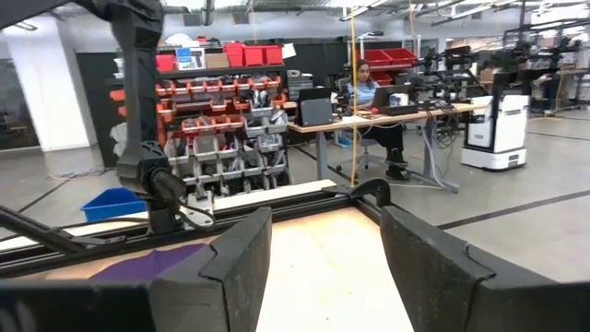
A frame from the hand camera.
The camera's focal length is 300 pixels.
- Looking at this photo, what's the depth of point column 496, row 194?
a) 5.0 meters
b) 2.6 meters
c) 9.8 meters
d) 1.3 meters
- b
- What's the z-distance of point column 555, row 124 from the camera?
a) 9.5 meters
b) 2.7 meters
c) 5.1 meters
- c
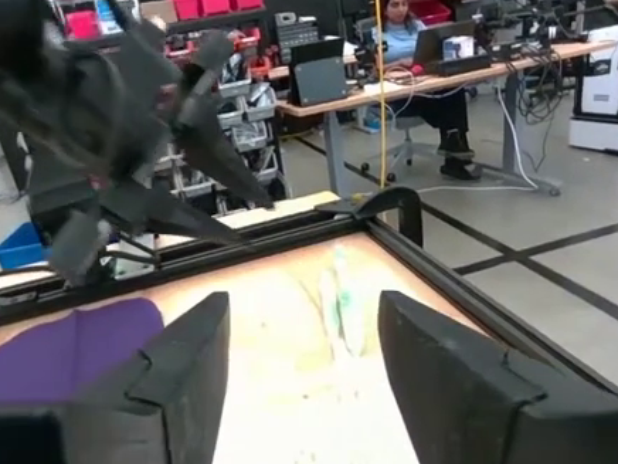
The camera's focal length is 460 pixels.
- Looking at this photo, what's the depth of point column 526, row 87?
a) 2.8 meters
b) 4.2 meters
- a
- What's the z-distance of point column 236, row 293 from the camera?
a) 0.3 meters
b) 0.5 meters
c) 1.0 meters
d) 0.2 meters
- b
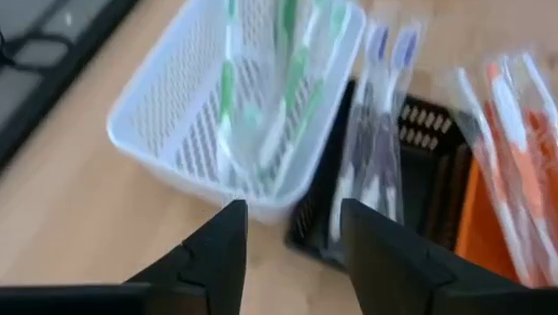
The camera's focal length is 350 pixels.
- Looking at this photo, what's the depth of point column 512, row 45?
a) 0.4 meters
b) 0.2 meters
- a
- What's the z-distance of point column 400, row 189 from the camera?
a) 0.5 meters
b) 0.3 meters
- b
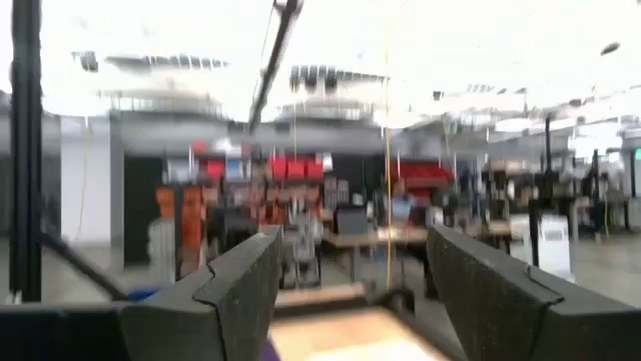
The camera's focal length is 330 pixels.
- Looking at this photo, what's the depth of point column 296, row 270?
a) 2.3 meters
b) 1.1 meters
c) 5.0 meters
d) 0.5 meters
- a
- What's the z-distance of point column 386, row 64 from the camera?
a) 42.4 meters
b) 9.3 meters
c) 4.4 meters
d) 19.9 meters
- c
